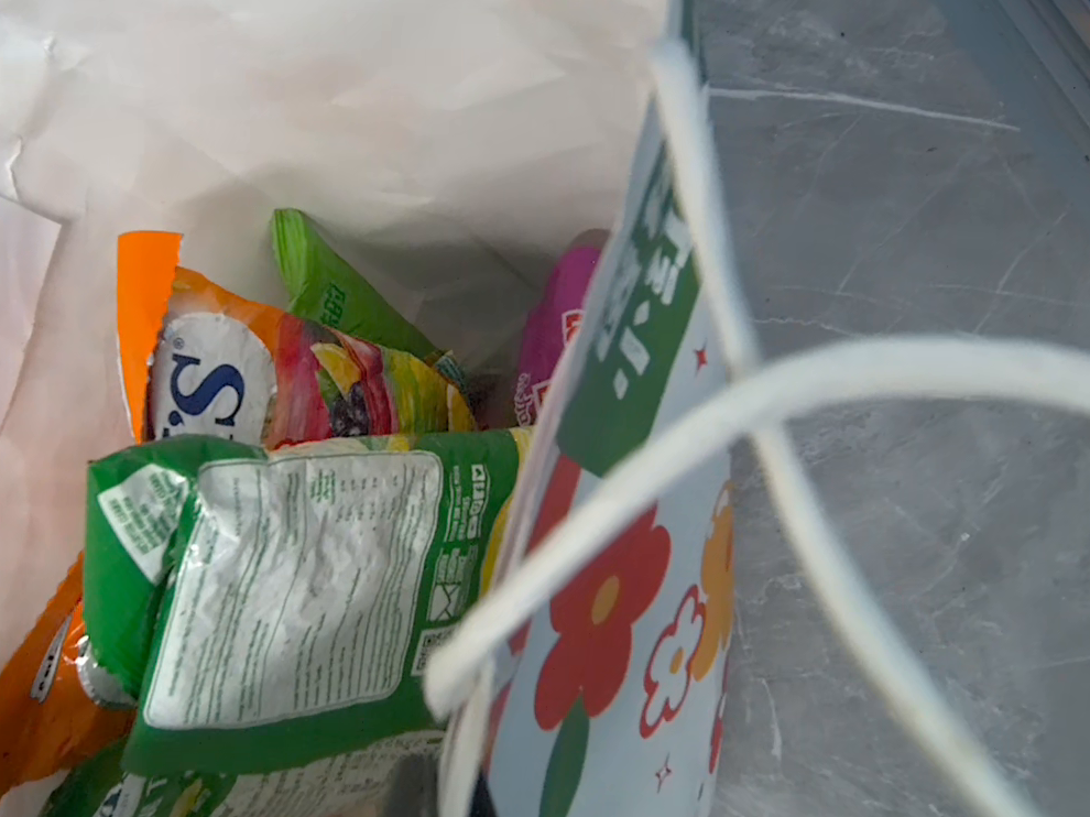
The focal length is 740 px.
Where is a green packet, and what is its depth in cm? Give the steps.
Pixel: (281, 577)
Edge pixels: (303, 445), (311, 761)
Size in the image = √((311 - 303)² + (761 - 445)²) = 316 px
True size ≈ 7.1 cm
Distance from the camera = focal length × true size / size in the image = 740 × 7.1 / 316 = 16.6 cm
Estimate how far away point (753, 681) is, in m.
0.299
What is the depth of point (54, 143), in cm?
19.3
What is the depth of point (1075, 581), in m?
0.276
